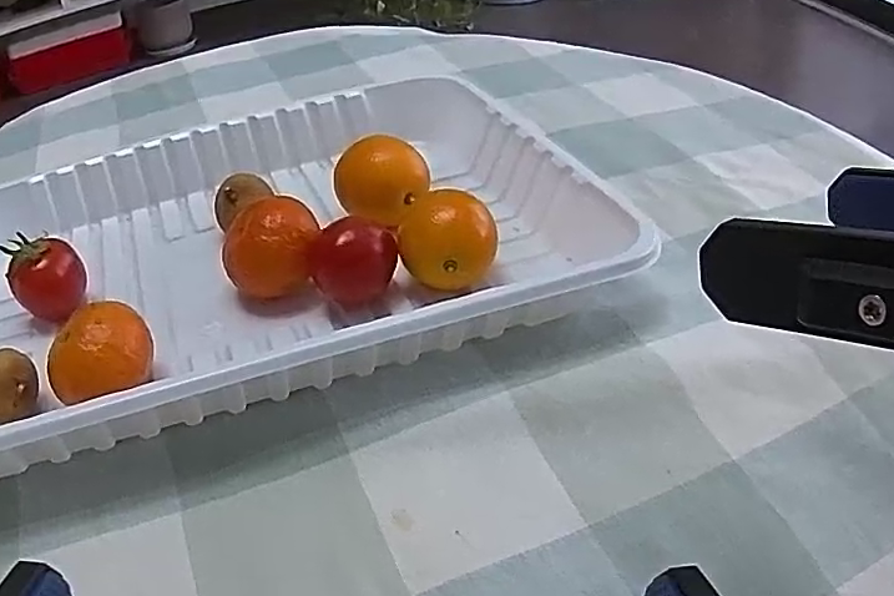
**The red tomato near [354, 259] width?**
31 mm

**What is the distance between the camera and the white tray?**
366 mm

